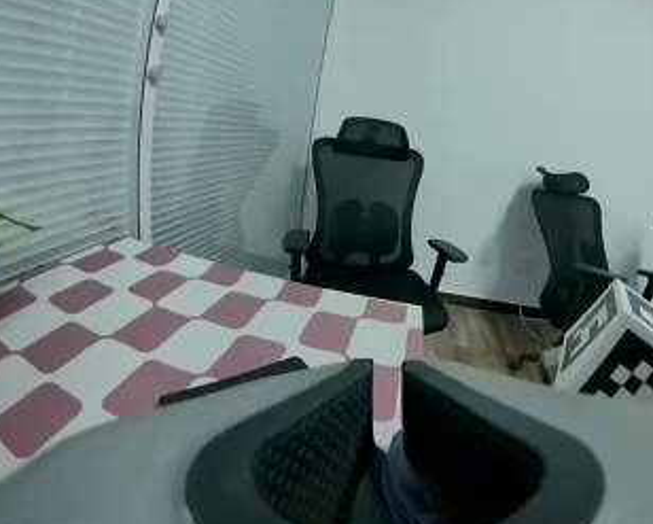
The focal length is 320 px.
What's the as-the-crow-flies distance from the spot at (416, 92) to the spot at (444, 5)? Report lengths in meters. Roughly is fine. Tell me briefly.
0.5 m or so.
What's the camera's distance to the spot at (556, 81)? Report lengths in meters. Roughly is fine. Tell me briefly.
About 1.3 m from the camera.
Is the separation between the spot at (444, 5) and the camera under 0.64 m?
Nope.
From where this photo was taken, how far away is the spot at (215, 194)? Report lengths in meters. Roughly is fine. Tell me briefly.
Approximately 1.0 m.
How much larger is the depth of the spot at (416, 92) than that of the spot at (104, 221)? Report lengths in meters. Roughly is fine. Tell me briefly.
0.9 m, approximately.
